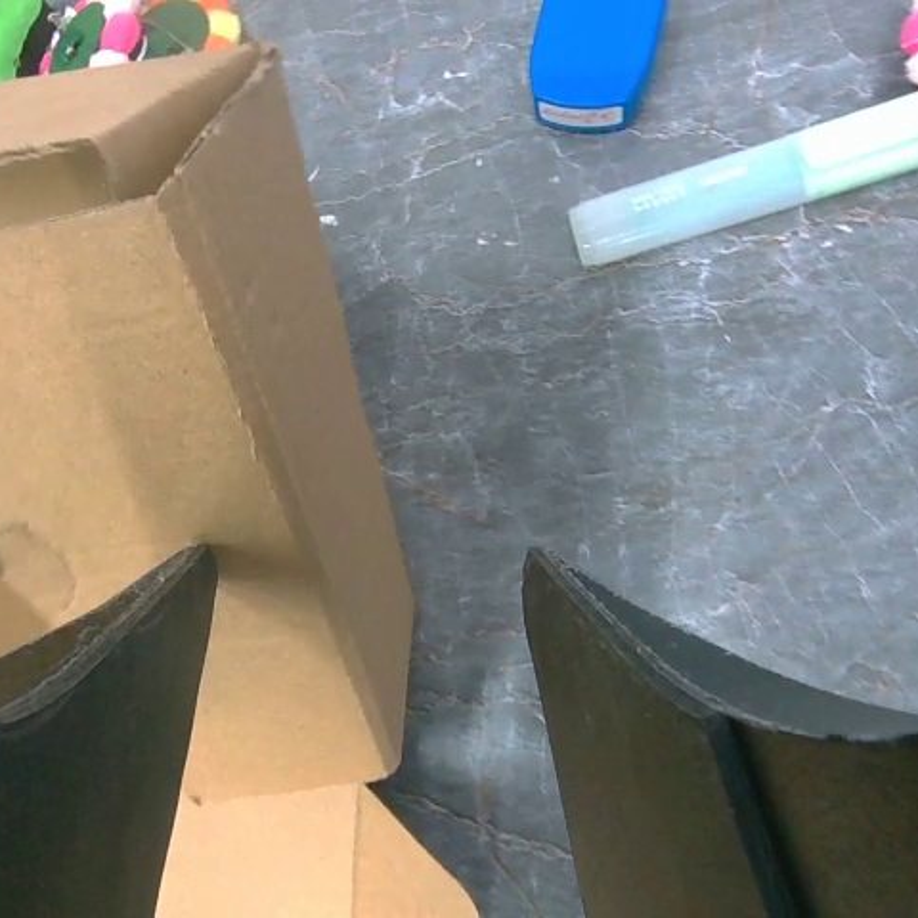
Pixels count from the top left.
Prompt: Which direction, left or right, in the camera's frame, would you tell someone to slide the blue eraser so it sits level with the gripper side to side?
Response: Left

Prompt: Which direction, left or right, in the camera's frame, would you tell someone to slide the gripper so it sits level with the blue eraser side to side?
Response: Right

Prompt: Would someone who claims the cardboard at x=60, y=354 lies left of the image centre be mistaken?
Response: No

